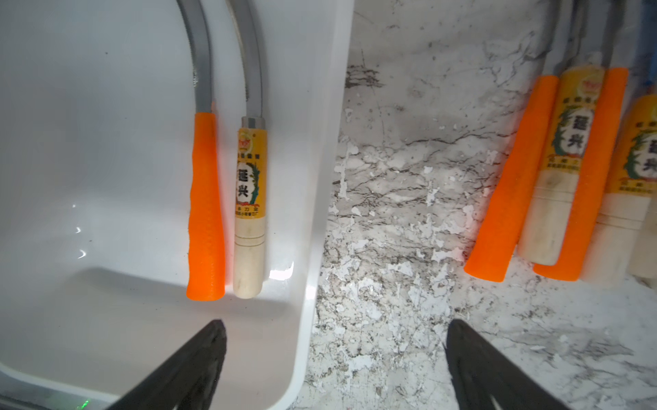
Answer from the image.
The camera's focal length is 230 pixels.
Question: is the gripper right of the white tray at column 99, row 313
Answer: Yes.

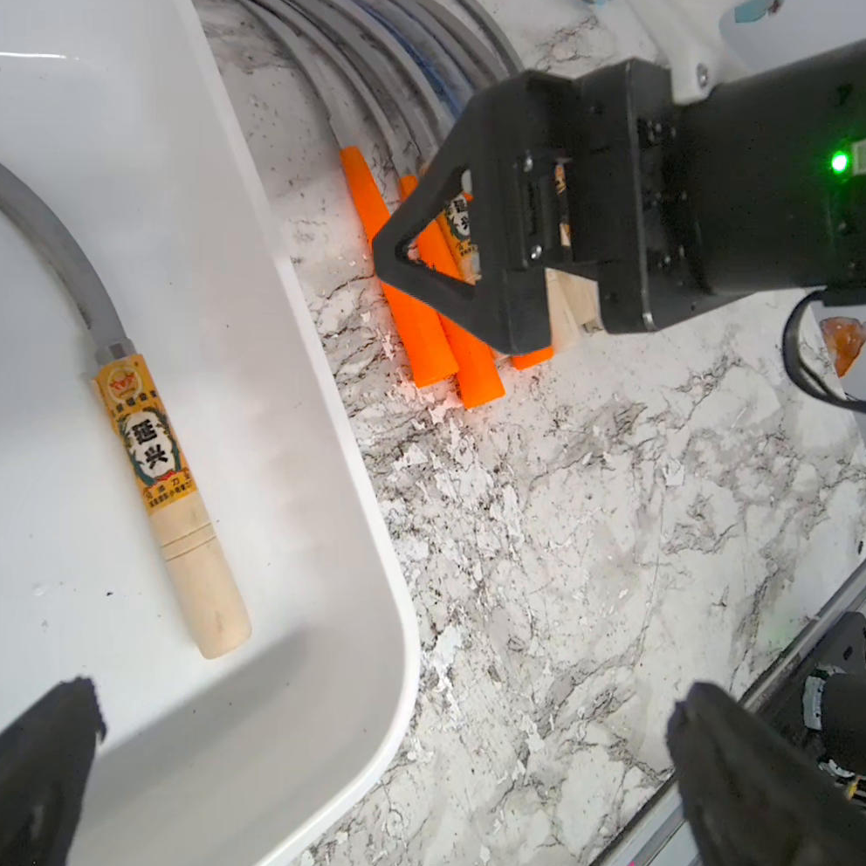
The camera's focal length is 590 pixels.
Question: is the gripper right of the orange-handled sickle at column 480, row 381
Answer: No.

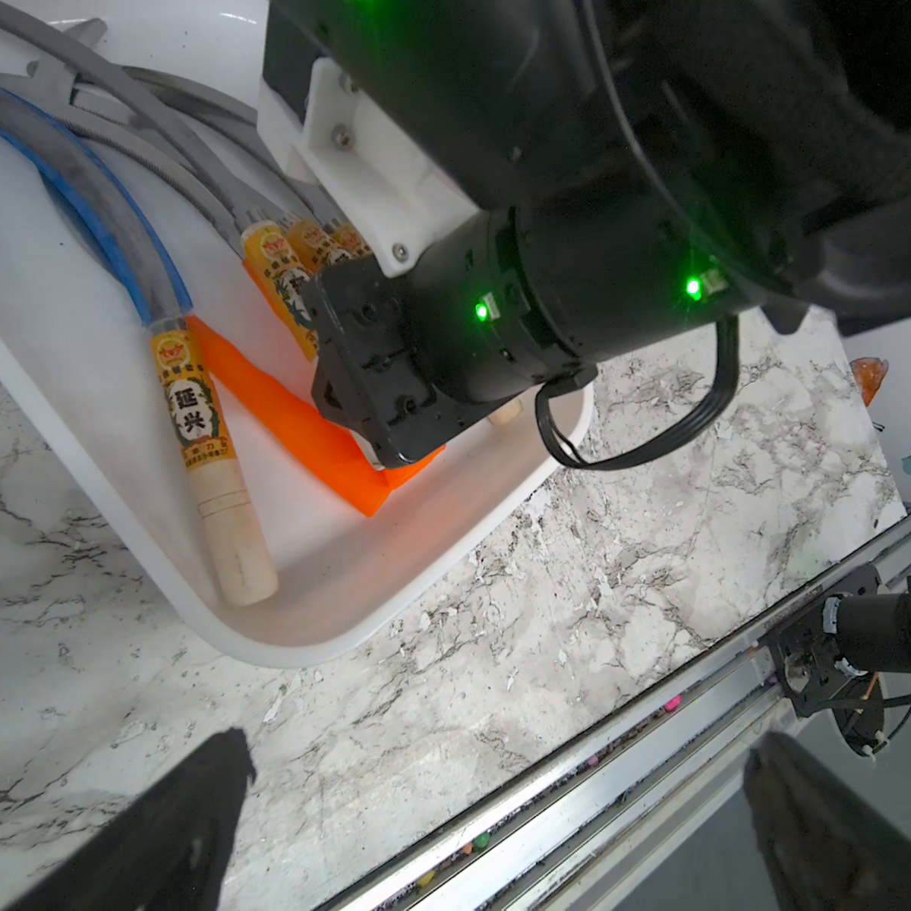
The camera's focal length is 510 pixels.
Question: is the gripper right of the white tray at column 45, row 314
Answer: Yes.

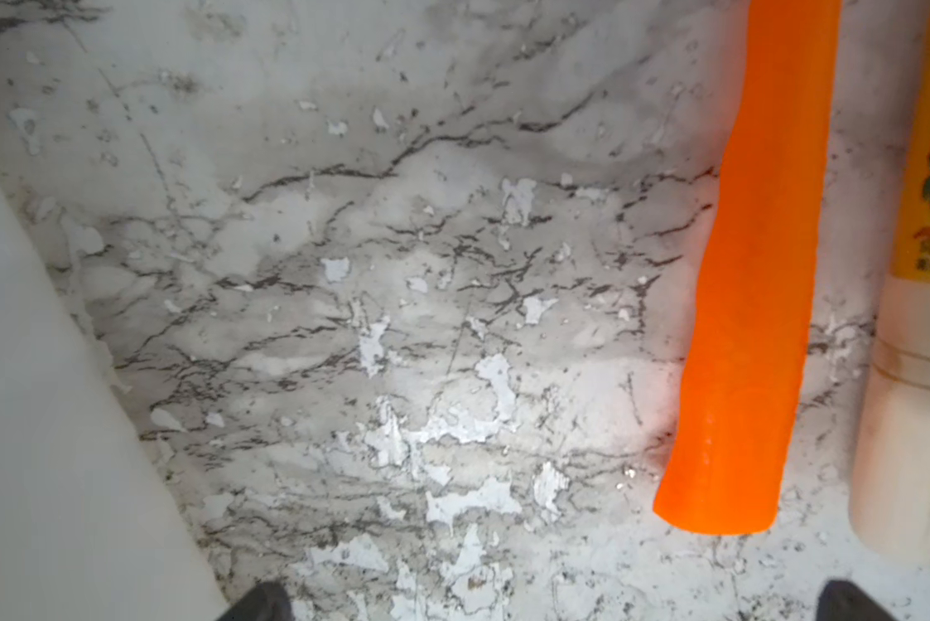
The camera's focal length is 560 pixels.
Question: is the gripper right of the orange-handled sickle at column 758, row 270
Answer: No.

